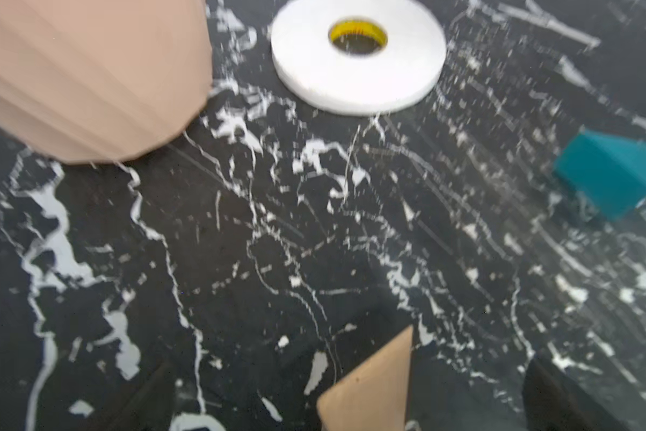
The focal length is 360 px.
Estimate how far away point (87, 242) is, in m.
0.17
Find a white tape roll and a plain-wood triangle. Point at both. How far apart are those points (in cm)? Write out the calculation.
White tape roll: pixel (349, 84), depth ~ 22.1 cm
Plain-wood triangle: pixel (363, 402), depth ~ 11.5 cm
Offset across the image ~ 11.9 cm
Depth offset = 22.1 - 11.5 = 10.6 cm
Distance = sqrt(offset across the image**2 + depth offset**2) = sqrt(11.9**2 + 10.6**2) = 15.9 cm
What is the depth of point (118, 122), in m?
0.17
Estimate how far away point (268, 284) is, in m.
0.16
